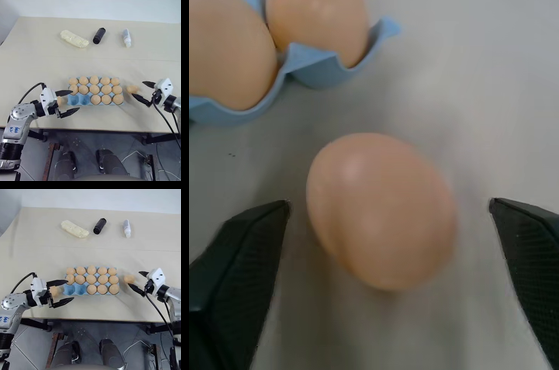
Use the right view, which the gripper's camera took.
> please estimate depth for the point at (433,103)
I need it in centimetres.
Approx. 14.9 cm.
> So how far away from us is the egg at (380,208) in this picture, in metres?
Approx. 0.086 m.
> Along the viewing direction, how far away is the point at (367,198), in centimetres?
Approx. 8.7 cm.
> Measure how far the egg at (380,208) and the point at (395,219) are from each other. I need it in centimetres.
Approx. 0.5 cm.
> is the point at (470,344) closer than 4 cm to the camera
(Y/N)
N.
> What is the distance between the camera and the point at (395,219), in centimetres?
Approx. 8.6 cm.
